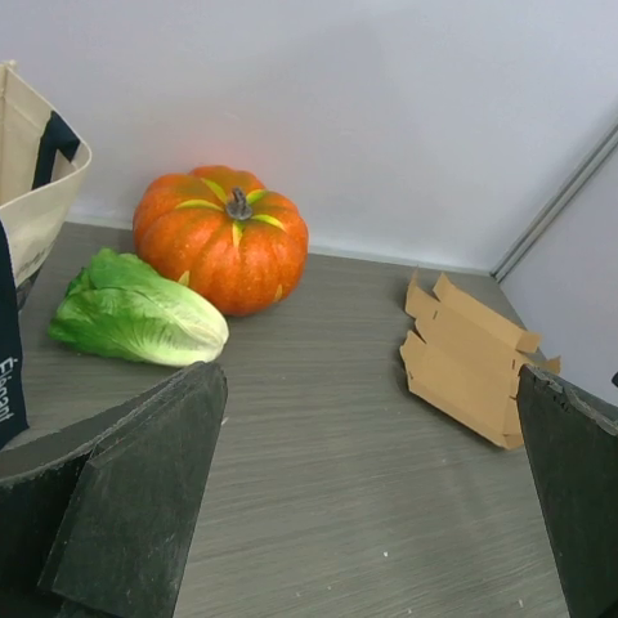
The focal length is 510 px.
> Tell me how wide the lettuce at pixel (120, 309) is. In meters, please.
about 0.096 m
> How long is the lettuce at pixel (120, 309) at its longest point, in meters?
about 0.170 m
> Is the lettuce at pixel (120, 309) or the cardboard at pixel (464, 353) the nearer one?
the lettuce
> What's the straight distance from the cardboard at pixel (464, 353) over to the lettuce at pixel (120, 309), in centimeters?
about 56.6 cm
